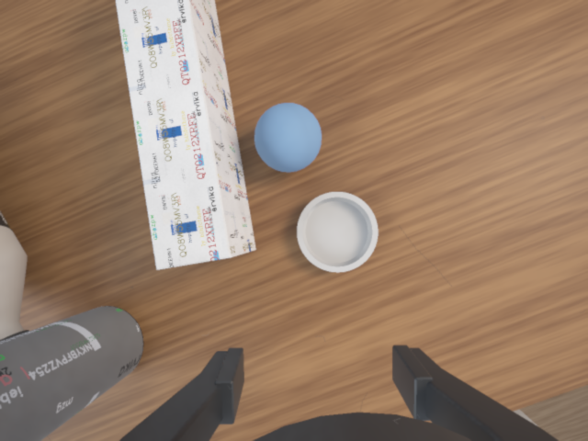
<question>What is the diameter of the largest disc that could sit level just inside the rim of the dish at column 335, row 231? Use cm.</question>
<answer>4.6</answer>
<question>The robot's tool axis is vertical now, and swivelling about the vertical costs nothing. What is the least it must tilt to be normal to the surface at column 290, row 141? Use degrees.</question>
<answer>22</answer>
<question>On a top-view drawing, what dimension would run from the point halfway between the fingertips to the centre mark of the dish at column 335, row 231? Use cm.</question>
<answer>5.3</answer>
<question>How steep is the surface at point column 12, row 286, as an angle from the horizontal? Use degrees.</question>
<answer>82</answer>
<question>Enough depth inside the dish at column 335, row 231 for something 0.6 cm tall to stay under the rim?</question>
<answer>yes</answer>
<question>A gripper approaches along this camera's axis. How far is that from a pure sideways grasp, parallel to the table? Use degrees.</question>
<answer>85</answer>
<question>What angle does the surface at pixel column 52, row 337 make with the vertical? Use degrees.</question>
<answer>0</answer>
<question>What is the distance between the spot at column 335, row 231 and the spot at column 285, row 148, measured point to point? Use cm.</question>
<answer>6.8</answer>
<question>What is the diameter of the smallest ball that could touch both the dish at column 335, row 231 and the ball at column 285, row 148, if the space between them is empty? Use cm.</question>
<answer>2.1</answer>
